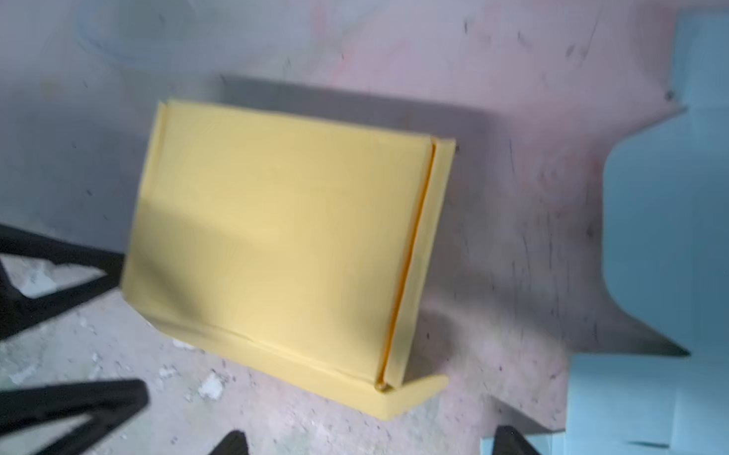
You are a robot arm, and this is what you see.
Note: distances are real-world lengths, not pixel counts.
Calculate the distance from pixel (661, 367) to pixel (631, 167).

That's roughly 8.1 centimeters.

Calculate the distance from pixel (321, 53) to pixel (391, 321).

That's roughly 16.1 centimeters.

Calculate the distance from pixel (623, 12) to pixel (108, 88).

That's roughly 33.3 centimeters.

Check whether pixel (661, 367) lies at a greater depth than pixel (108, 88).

No.

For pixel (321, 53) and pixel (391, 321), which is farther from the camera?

It's pixel (321, 53).

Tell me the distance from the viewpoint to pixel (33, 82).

29.1 centimeters from the camera.

